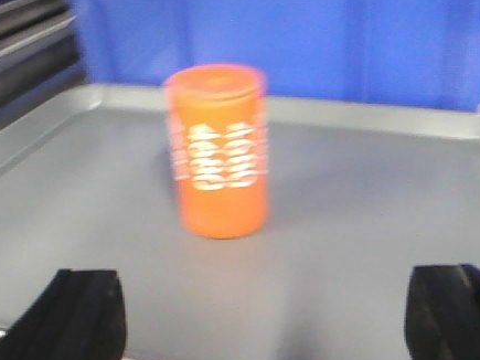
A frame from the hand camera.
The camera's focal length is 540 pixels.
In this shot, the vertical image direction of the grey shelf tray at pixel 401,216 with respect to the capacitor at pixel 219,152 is down.
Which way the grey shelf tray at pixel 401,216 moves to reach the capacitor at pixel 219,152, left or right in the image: left.
